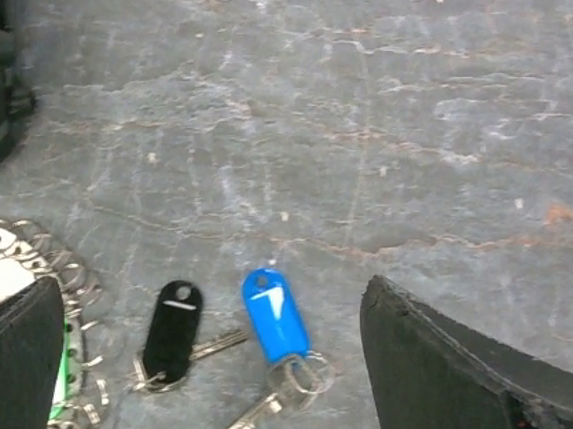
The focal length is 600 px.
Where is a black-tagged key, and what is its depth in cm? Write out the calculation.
Position in the image: (166, 356)
Edge pixels: (155, 390), (188, 282)
Apparent span = √((188 - 155)² + (390 - 282)²) = 113 px
Actual span ≈ 5.2 cm
Depth = focal length · actual span / apparent span = 600 · 5.2 / 113 = 27.6 cm
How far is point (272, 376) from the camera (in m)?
0.274
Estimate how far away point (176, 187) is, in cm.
29.8
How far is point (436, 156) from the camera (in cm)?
31.0
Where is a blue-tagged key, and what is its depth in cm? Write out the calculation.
Position in the image: (267, 297)
Edge pixels: (258, 270), (289, 355)
Apparent span = √((289 - 258)² + (355 - 270)²) = 90 px
Actual span ≈ 4.2 cm
Depth = focal length · actual span / apparent span = 600 · 4.2 / 90 = 28.0 cm
